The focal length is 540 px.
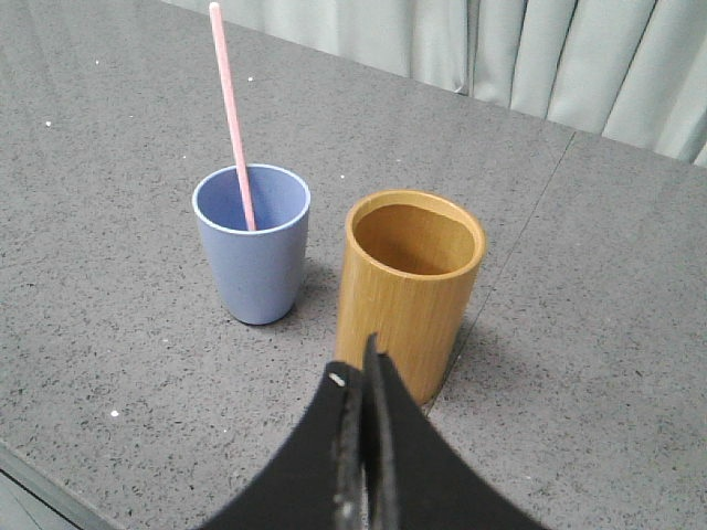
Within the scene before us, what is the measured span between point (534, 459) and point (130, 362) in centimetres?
28.2

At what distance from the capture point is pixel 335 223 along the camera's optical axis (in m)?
0.522

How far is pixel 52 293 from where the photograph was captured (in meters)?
0.431

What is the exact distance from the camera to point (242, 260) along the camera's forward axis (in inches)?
14.05

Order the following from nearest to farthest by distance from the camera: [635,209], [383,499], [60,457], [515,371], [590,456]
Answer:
[383,499]
[60,457]
[590,456]
[515,371]
[635,209]

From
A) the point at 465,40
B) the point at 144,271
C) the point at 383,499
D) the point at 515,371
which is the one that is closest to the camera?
the point at 383,499

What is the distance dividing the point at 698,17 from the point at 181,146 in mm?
565

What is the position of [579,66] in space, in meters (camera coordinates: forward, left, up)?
(0.656, -0.274, 0.222)

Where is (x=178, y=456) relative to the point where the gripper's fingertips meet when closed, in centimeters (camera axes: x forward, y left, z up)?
(22.3, 10.9, -9.5)

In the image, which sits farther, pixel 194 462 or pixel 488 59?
pixel 488 59

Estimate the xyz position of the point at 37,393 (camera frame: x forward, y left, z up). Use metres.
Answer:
(0.365, 0.208, -0.094)

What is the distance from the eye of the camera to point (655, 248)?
1.740 ft

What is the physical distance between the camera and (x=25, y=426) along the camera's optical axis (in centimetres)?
34.6

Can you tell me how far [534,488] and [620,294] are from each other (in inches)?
8.45

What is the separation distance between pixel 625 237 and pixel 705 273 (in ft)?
0.242

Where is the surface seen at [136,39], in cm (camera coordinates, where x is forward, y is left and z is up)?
(80.2, 31.2, 31.2)

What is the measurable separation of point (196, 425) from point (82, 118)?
434 mm

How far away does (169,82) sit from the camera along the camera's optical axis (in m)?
0.713

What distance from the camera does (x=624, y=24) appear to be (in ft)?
1.986

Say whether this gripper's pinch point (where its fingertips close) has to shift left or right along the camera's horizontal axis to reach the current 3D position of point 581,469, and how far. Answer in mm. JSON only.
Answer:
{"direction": "right", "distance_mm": 146}

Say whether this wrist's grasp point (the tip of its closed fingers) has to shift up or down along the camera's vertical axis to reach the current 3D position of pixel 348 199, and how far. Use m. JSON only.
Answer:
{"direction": "up", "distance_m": 0.086}

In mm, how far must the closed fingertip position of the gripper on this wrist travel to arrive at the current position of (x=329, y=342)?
299

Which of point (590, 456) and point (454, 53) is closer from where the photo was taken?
point (590, 456)

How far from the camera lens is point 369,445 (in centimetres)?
9.4

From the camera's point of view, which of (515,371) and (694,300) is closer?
(515,371)

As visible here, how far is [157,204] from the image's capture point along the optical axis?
20.59 inches

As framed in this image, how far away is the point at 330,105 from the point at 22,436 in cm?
50.3
